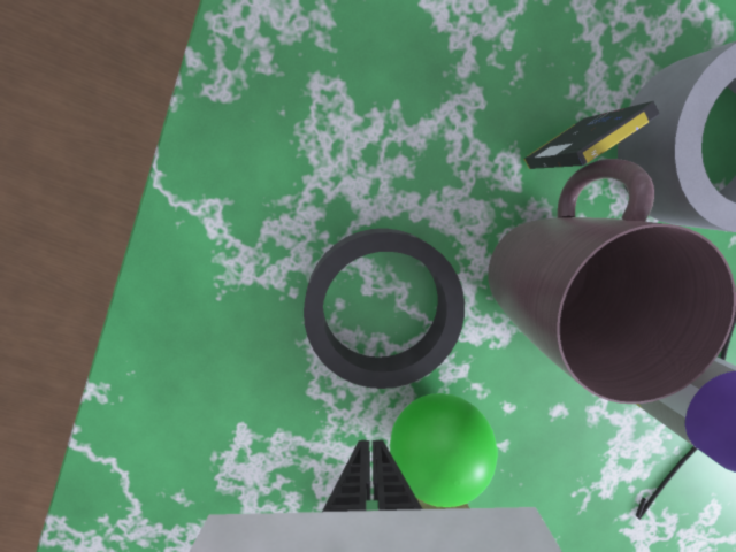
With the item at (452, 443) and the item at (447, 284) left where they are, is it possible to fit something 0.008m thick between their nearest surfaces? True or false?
True

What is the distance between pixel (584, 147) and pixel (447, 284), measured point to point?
0.103m

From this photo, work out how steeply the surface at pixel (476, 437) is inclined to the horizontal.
49°

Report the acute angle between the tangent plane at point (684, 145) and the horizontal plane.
0°

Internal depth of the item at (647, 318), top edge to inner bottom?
0.102m

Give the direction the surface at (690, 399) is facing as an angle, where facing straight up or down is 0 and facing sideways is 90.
89°

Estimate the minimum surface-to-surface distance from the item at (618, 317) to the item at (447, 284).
0.021m

